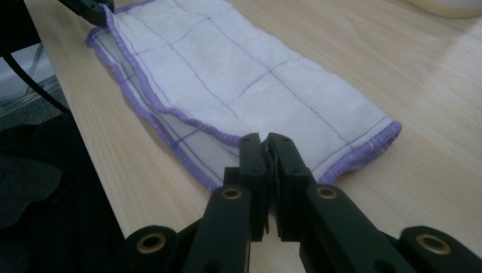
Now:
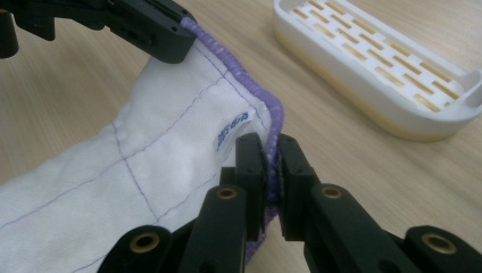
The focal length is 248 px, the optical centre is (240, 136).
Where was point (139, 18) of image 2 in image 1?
moved
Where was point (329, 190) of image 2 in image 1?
on the gripper
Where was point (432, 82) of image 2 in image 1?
out of view
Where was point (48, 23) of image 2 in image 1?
moved
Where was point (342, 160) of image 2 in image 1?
[401, 28]
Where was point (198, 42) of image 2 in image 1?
out of view
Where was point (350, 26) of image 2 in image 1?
out of view
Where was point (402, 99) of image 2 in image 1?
out of view
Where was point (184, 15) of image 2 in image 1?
moved
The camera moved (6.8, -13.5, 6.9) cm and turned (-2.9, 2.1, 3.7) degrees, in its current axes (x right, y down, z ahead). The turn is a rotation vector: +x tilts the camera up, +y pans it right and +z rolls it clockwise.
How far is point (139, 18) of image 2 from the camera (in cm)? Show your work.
Same point in image 1: it moved, so can't triangulate
Depth ≈ 11.1 cm
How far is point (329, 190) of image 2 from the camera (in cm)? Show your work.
Same point in image 1: it moves with the camera, so can't triangulate
Depth ≈ 6.9 cm
